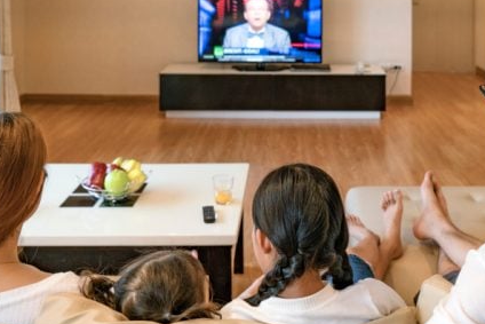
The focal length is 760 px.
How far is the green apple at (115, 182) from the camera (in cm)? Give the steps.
Endpoints: (117, 168), (117, 196)
Actual size ≈ 10.0 cm
Size in the image = 196 - 168 = 28 px
Distance from the camera = focal length · actual size / size in the image = 760 · 10.0 / 28 = 271.4 cm
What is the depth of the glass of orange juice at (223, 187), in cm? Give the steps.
Endpoints: (223, 174), (223, 205)
Actual size ≈ 11.7 cm
Size in the image = 205 - 174 = 31 px
Distance from the camera = focal length · actual size / size in the image = 760 · 11.7 / 31 = 286.8 cm
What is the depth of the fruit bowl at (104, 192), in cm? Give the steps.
Endpoints: (82, 187), (130, 194)
Actual size ≈ 18.0 cm
Size in the image = √((130 - 82)² + (194 - 187)²) = 49 px
Distance from the camera = focal length · actual size / size in the image = 760 · 18.0 / 49 = 279.2 cm
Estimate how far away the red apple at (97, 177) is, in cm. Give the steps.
Endpoints: (100, 162), (95, 188)
Actual size ≈ 10.1 cm
Size in the image = √((100 - 95)² + (188 - 162)²) = 26 px
Distance from the camera = focal length · actual size / size in the image = 760 · 10.1 / 26 = 295.2 cm
